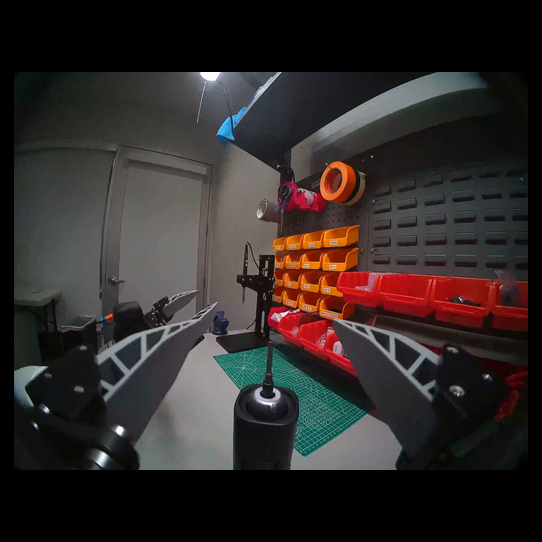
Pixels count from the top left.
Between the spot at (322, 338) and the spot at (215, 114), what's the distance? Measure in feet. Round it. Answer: 9 feet
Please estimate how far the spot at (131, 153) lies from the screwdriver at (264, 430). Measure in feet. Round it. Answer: I get 9 feet.
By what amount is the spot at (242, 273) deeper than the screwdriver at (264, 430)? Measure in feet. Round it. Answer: Close to 5 feet.
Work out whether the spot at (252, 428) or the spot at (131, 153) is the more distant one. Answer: The spot at (131, 153) is the more distant one.
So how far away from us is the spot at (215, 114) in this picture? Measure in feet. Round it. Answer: Somewhere near 7 feet.
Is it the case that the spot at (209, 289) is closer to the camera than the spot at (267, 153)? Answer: nope
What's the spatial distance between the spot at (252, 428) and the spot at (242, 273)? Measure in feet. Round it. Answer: Around 5 feet, point to point.
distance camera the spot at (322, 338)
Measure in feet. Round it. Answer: Somewhere near 2 feet.
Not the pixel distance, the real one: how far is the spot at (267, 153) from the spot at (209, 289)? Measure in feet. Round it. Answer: About 6 feet.
